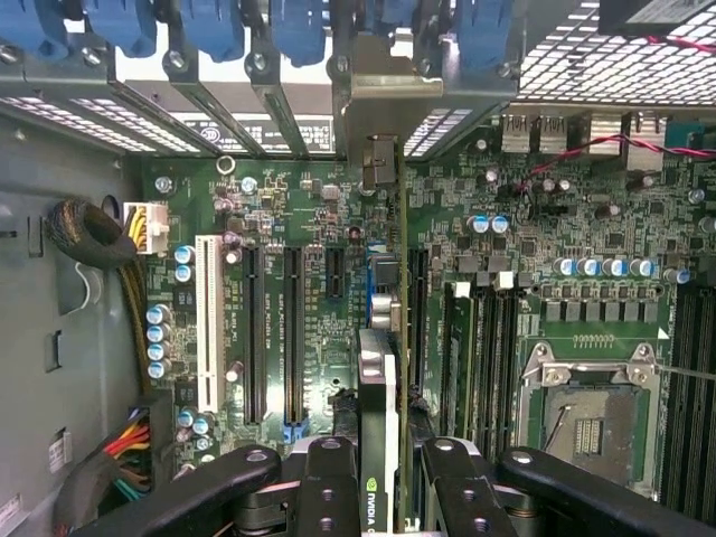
Find the motherboard and give the pixel.
Answer: (312, 280)
Guess how far the spot at (124, 94) is from the lens. In millimetres, please.
Answer: 121 millimetres
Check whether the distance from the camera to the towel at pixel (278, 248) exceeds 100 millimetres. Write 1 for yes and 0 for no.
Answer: Can't see any towel
Please verify whether the lens is less than 300 millimetres from the spot at (265, 114). Write 1 for yes and 0 for no.
Answer: 1
